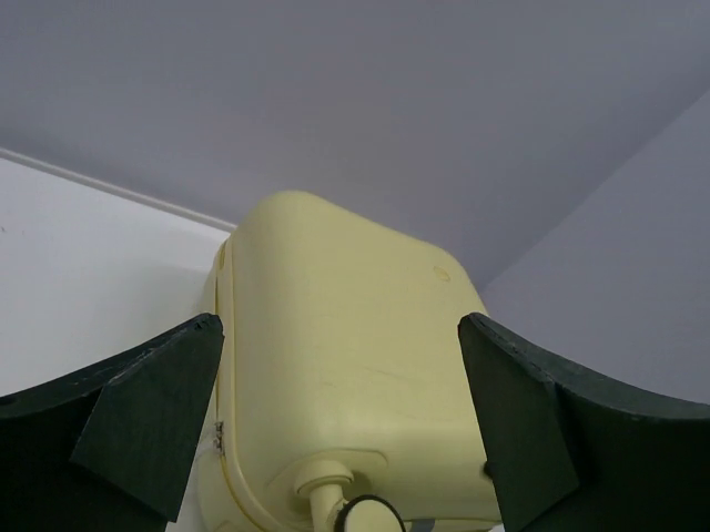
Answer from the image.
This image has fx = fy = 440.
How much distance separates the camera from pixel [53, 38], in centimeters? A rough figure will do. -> 53 cm from the camera.
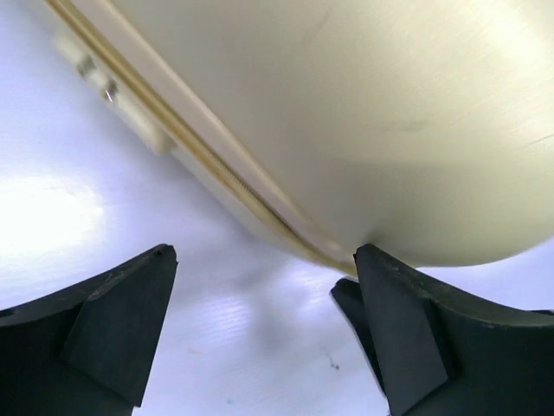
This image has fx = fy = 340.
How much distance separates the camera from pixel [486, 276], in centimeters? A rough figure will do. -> 43 cm from the camera.
